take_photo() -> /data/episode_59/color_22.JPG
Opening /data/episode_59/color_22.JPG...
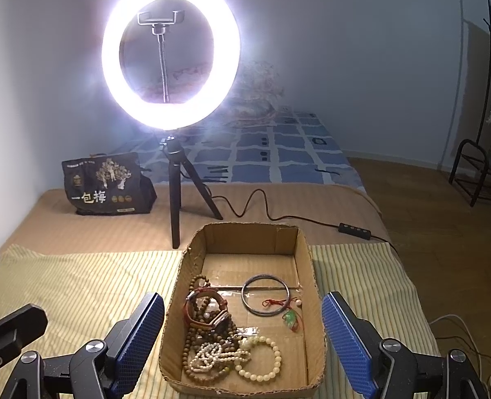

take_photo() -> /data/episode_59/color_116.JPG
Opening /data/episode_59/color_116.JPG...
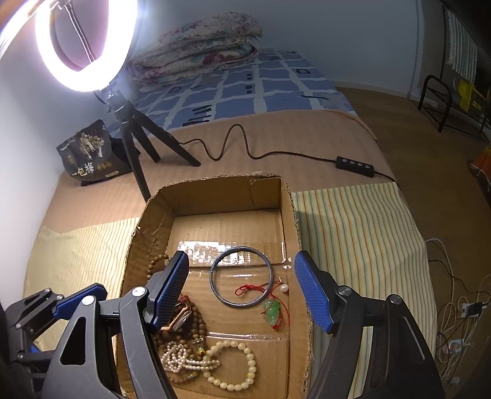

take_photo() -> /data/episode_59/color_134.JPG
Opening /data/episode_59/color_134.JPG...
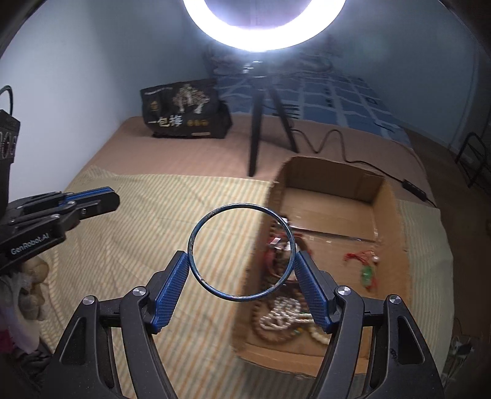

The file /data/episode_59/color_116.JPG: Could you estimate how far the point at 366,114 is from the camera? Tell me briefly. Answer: Roughly 0.904 meters from the viewpoint.
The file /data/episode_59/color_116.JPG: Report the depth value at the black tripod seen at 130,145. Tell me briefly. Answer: Estimated at 0.245 meters.
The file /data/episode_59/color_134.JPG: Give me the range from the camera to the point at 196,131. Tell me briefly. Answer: Approximately 0.421 meters.
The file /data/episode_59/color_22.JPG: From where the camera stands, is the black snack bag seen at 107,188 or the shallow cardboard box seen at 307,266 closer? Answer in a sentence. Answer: The shallow cardboard box is closer.
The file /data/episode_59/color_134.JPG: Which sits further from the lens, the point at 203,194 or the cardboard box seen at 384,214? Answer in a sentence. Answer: The point at 203,194, it's more distant.
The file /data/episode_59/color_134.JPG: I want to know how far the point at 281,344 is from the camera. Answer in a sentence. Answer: That's 0.159 meters.
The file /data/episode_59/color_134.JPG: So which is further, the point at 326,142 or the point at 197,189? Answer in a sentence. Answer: I'd go with the point at 326,142.
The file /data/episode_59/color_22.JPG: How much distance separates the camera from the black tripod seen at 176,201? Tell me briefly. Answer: Maybe 0.450 meters.
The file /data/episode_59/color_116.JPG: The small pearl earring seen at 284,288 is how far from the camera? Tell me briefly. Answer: 0.180 meters or so.
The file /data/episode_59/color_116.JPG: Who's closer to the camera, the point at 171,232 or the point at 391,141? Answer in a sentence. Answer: The point at 171,232 is closer.
